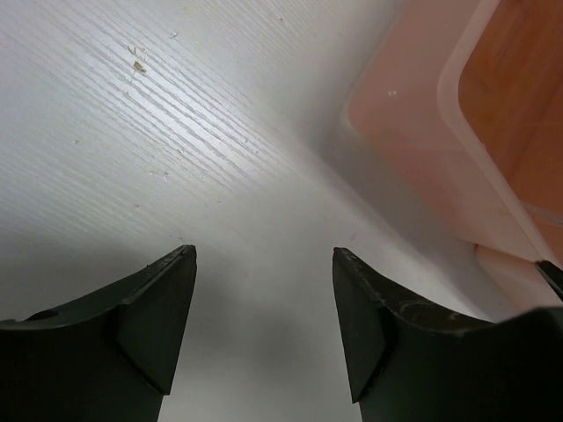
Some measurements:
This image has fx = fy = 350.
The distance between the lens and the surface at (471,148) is 18.1 cm.
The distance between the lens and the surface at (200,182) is 22.2 cm.
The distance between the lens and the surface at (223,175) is 22.9 cm.
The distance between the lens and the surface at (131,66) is 19.4 cm.
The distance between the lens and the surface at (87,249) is 19.7 cm.
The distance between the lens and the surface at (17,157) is 17.6 cm.
